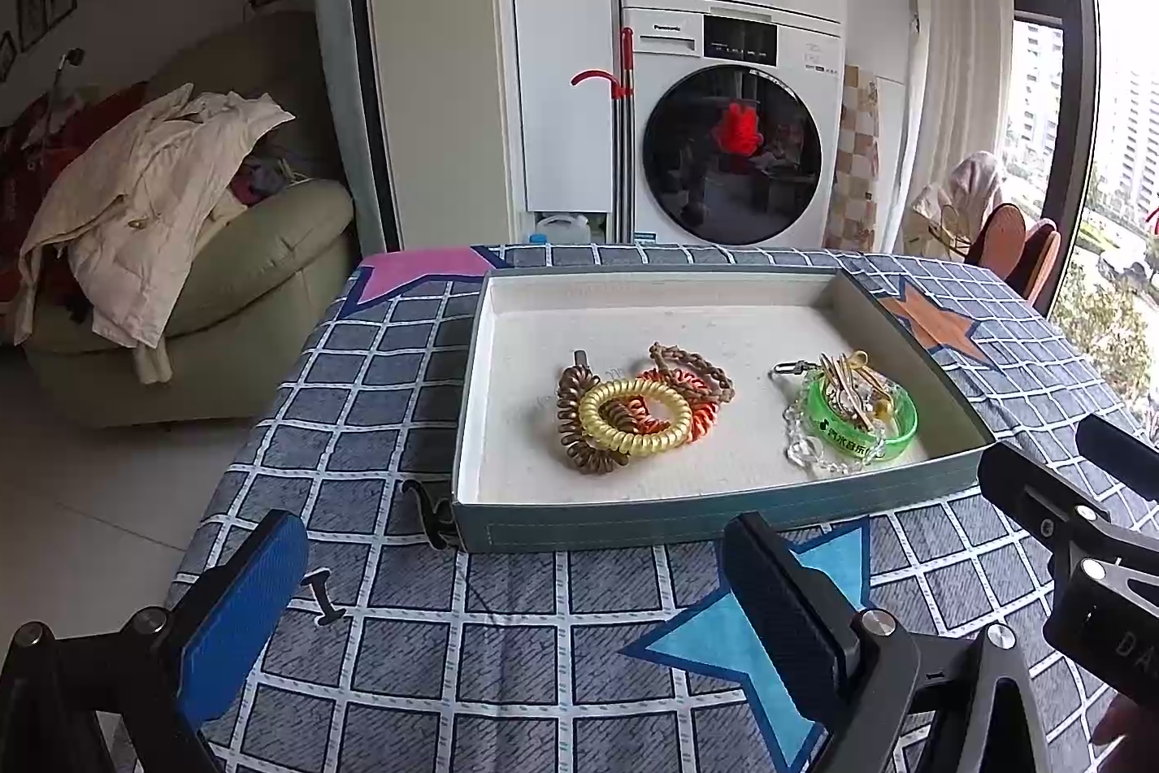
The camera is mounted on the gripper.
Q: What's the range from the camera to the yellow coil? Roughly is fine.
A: Around 26 cm
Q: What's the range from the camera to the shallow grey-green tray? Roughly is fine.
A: Around 25 cm
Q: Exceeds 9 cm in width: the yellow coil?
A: No
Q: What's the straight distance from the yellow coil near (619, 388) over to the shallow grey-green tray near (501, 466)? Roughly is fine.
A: Around 7 cm
